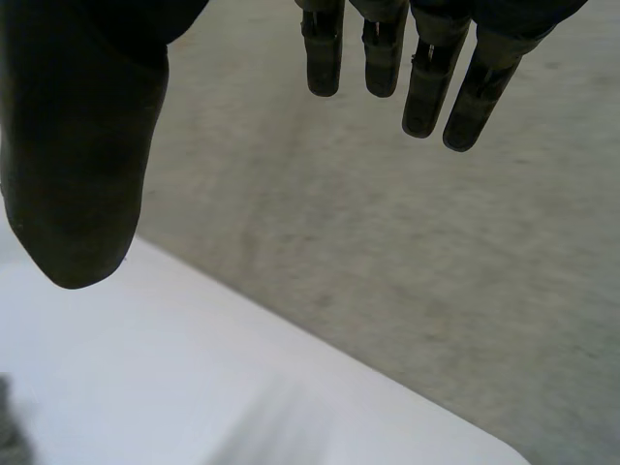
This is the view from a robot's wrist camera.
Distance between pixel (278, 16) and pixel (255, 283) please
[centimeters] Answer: 49.9 centimeters
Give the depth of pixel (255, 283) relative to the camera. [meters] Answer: 0.758 meters
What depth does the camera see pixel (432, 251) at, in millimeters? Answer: 667 millimeters
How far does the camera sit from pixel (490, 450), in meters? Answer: 0.628 meters
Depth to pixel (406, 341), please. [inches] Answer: 27.4 inches
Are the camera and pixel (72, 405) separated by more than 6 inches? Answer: yep
